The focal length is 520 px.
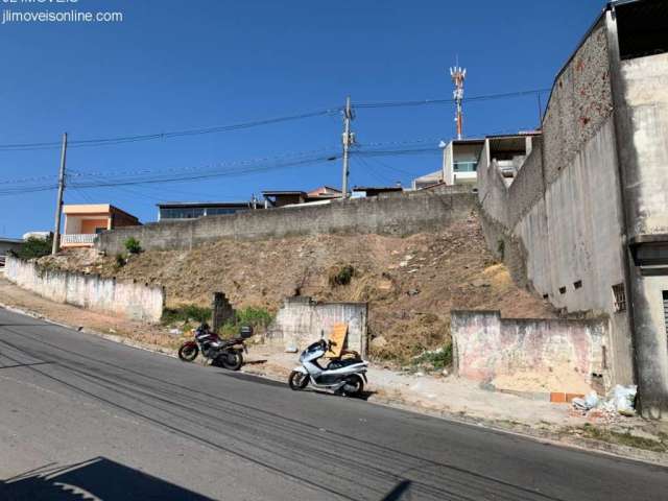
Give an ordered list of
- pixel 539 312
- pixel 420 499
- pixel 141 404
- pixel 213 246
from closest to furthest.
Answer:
pixel 420 499, pixel 141 404, pixel 539 312, pixel 213 246

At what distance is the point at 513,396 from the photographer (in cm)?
1150

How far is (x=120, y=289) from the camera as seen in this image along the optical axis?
896 inches

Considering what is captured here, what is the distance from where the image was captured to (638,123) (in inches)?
404

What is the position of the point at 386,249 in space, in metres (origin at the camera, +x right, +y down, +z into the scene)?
(2.63, -0.03, 26.06)

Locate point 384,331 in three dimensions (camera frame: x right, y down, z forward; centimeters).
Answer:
(156, 249, 1609)

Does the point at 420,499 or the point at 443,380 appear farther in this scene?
the point at 443,380

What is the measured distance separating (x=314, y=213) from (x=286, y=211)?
181 cm

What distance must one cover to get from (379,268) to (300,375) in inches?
533

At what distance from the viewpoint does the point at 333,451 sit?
6.40 meters

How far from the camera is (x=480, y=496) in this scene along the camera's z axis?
5.24 meters

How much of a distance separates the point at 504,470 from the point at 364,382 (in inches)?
248

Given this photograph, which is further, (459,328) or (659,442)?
(459,328)

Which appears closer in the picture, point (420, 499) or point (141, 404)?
point (420, 499)

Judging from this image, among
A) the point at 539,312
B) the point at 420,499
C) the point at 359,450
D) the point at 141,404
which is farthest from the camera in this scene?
the point at 539,312

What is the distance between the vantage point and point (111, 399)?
840 centimetres

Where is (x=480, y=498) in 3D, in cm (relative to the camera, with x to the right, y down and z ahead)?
(146, 246, 518)

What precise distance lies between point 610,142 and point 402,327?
779 cm

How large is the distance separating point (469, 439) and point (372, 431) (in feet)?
4.82

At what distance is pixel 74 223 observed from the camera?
4806 centimetres

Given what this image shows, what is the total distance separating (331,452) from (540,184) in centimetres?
1183

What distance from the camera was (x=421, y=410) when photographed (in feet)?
33.7

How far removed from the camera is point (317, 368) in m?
11.3
